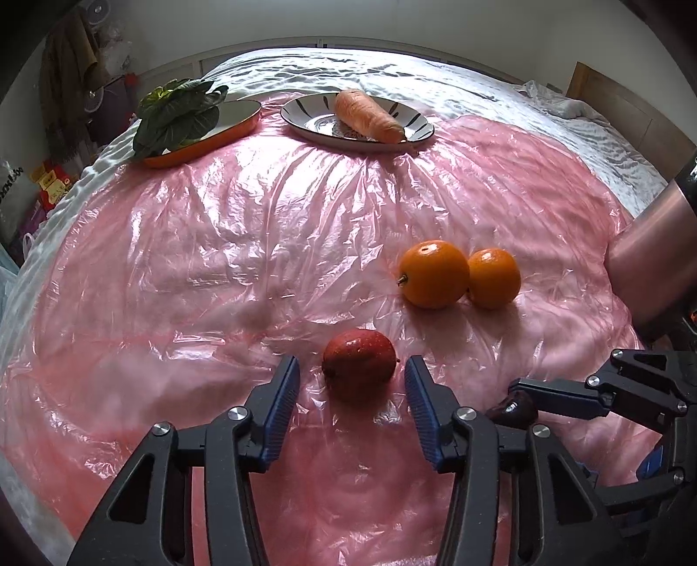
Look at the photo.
**Guess how far the surface at column 138, row 326 is from the lens.
[A] 0.11 m [B] 0.46 m [C] 0.18 m [D] 0.29 m**
A

**Can you tell me whether the surface at column 310, row 137 or the surface at column 254, row 268 is closer to the camera?
[A] the surface at column 254, row 268 [B] the surface at column 310, row 137**
A

**Estimate the camera's range to the surface at column 370, row 80.
[A] 0.44 m [B] 0.86 m**
A

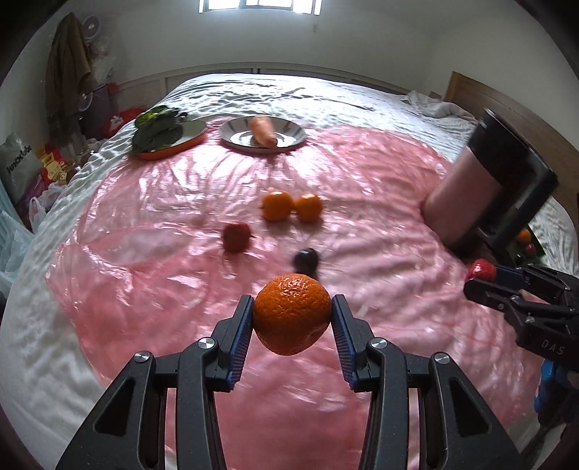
**Guess how far the surface at column 282, row 213 is from the lens.
[A] 1.93 m [B] 1.01 m [C] 0.53 m [D] 0.27 m**
D

**Can you tell me whether the surface at column 262, row 408 or the surface at column 127, row 110 is closer to the camera?
[A] the surface at column 127, row 110 [B] the surface at column 262, row 408**
B

**Estimate the camera's range to the surface at column 276, row 363.
[A] 0.16 m [B] 0.04 m [C] 0.08 m**
A

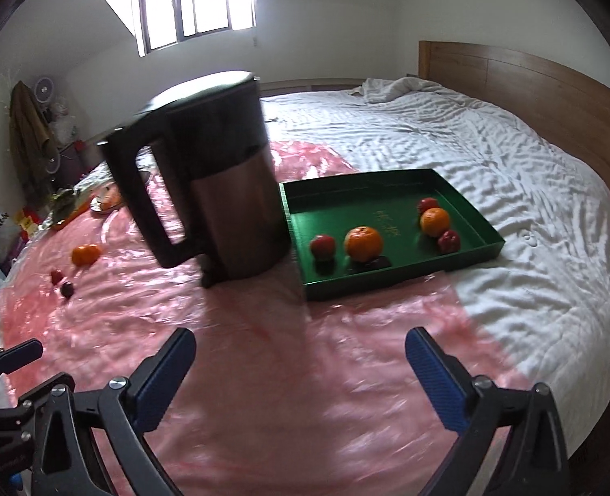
**Guess how far the surface at column 299, row 90 is from the lens.
[A] 1.77 m [B] 2.52 m [C] 3.58 m**
A

**Can you tell me whether the surface at column 245, row 457 or the surface at column 333, row 96 is closer to the camera?
[A] the surface at column 333, row 96 [B] the surface at column 245, row 457**
B

**Estimate the camera's range to the surface at column 222, row 236.
[A] 0.27 m [B] 0.13 m**
A

